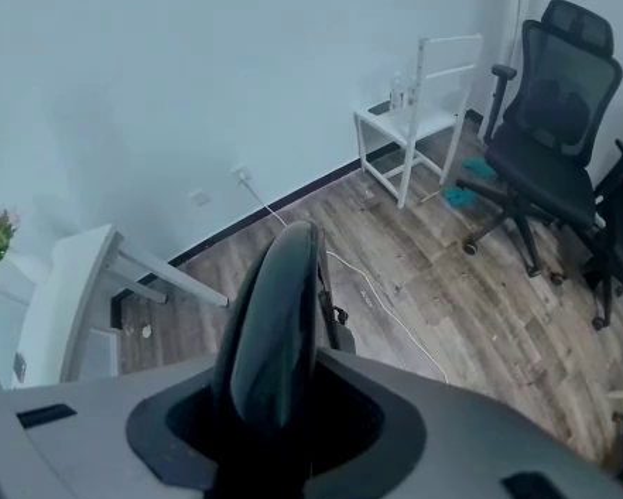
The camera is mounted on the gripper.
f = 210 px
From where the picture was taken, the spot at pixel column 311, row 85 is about 83.6 cm away.
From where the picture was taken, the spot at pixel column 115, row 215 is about 82.7 cm away.
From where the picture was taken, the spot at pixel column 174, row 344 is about 105.7 cm away.
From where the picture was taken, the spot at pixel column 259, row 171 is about 107.9 cm away.
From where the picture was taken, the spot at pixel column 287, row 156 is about 108.9 cm away.
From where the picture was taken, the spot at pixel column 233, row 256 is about 126.2 cm away.
